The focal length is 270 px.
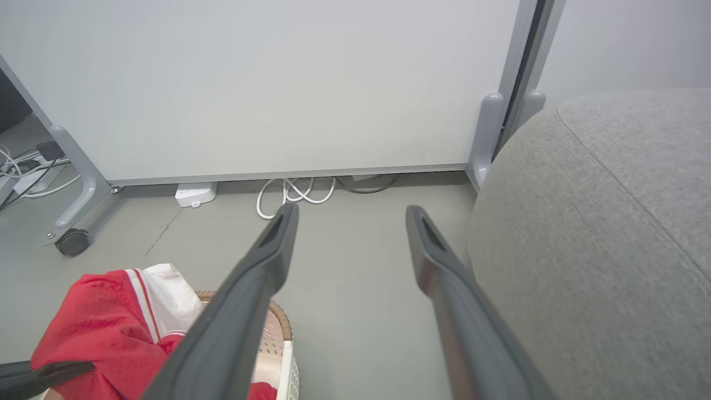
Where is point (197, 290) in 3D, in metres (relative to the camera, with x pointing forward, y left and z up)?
(0.521, 0.303, -0.180)

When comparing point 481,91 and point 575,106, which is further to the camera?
point 481,91

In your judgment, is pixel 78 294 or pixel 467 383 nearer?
pixel 467 383

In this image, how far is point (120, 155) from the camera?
0.634m

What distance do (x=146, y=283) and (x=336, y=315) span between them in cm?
28.4

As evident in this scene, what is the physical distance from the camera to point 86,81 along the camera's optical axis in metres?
0.515

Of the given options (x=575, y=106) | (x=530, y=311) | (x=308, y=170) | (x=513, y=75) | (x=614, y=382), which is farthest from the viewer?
(x=308, y=170)

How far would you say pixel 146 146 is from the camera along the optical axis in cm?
61.6

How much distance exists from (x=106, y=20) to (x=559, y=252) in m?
0.718

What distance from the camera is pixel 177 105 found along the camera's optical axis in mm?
547

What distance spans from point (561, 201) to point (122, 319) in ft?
1.291

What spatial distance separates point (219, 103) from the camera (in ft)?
1.774

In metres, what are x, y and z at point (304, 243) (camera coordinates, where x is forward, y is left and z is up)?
(0.589, 0.106, -0.098)

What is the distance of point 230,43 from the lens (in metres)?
0.466

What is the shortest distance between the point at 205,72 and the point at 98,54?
0.660ft

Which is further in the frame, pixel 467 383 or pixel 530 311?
pixel 530 311

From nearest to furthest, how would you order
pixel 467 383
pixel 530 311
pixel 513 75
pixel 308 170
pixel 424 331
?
pixel 467 383 < pixel 530 311 < pixel 424 331 < pixel 513 75 < pixel 308 170

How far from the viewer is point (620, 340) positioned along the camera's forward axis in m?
0.142

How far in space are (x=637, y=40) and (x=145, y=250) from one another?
105.8 centimetres

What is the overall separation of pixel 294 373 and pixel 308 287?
203mm

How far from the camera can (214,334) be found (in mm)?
60

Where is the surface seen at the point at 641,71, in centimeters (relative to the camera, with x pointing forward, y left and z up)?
(47.1, -53.4, 23.4)

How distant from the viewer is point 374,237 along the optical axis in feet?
1.927
